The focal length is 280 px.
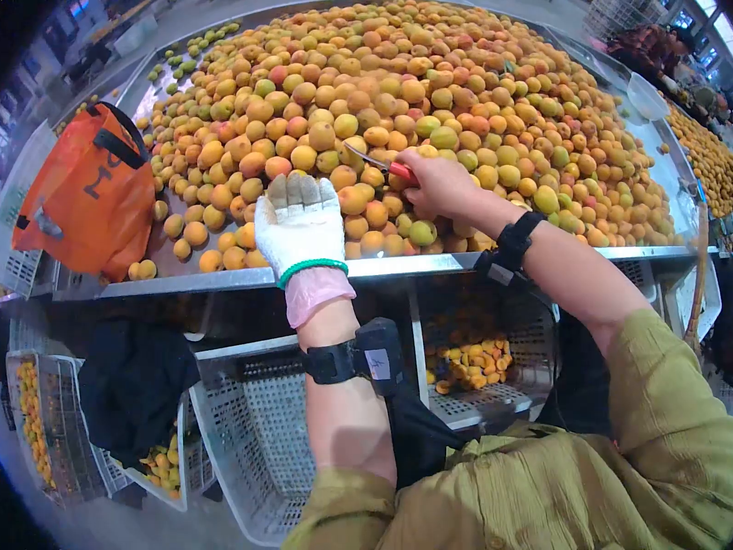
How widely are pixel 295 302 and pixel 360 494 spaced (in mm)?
194

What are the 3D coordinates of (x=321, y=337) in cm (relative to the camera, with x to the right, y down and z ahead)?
(-4.1, 5.6, 25.1)

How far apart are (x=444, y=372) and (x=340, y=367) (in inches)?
23.84

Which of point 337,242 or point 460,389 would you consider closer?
point 337,242

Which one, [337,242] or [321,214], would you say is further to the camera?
[321,214]

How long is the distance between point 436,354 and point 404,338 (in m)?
0.289

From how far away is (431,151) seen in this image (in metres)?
0.386

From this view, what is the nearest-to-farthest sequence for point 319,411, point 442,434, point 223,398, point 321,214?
point 319,411, point 321,214, point 442,434, point 223,398

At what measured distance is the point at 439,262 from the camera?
1.290ft

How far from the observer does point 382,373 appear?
23.7 centimetres

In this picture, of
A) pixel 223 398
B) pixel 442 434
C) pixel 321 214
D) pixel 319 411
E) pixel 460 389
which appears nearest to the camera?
pixel 319 411

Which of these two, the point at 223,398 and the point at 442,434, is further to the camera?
the point at 223,398

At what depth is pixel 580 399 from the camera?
0.350m

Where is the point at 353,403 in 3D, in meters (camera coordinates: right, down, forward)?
(-0.014, 0.122, 0.249)

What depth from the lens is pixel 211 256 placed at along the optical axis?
1.354 feet

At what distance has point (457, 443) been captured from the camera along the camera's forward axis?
0.361 m

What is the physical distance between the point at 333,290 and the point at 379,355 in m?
0.072

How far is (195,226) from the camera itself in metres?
0.424

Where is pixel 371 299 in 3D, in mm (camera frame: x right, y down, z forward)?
(9, 50, 563)

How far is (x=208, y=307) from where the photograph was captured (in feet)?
1.860

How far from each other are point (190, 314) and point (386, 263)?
47.9cm

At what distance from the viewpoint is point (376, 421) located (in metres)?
0.258

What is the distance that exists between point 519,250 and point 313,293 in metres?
0.223
